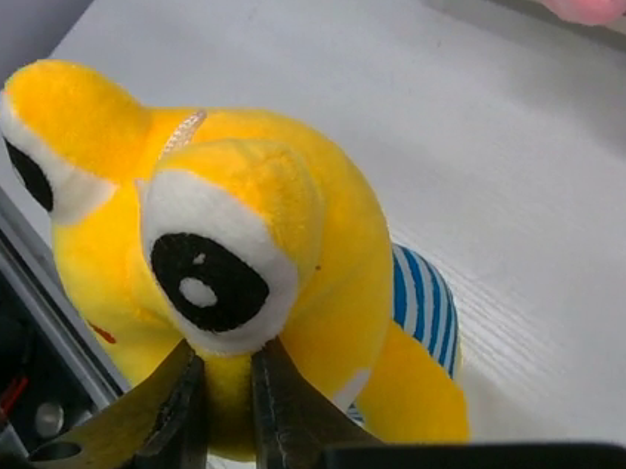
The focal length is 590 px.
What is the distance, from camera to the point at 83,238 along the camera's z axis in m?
0.138

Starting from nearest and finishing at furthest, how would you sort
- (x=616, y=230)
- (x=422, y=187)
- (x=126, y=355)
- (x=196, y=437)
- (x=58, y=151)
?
(x=196, y=437), (x=58, y=151), (x=126, y=355), (x=616, y=230), (x=422, y=187)

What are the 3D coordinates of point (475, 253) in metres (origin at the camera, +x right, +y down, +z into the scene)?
(0.105, 0.013, 0.393)

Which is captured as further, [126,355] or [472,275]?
[472,275]

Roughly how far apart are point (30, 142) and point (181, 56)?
0.457 m

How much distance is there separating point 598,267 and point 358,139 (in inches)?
7.37

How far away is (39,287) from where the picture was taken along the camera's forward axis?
524 mm

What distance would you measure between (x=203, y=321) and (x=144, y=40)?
0.541 m

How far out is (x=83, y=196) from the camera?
0.135m

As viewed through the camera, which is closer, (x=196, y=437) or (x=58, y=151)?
(x=196, y=437)

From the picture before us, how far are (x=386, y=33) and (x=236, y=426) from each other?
16.23 inches

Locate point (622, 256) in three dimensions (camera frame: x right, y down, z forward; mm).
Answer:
(181, 14, 362)

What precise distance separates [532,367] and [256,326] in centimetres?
28.3

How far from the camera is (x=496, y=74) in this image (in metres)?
0.435

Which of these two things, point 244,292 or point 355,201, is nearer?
point 244,292

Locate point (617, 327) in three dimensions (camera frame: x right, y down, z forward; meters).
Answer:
(0.173, 0.054, 0.349)

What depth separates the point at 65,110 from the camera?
0.133 m

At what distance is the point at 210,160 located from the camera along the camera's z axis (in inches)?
4.28

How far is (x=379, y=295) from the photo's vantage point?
153 mm

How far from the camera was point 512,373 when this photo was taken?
35.9 cm

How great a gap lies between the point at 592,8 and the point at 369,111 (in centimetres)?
18.3

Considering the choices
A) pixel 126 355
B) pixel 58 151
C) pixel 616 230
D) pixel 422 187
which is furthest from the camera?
pixel 422 187

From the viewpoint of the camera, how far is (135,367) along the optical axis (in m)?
0.157
